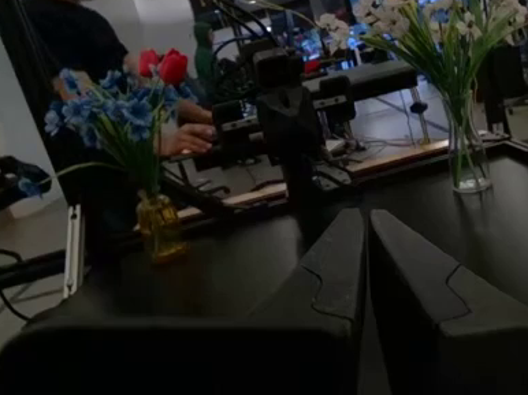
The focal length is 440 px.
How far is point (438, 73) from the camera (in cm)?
61.1
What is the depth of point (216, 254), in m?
0.651
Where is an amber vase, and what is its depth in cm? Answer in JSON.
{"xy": [155, 209], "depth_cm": 67.7}
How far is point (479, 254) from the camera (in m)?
0.475
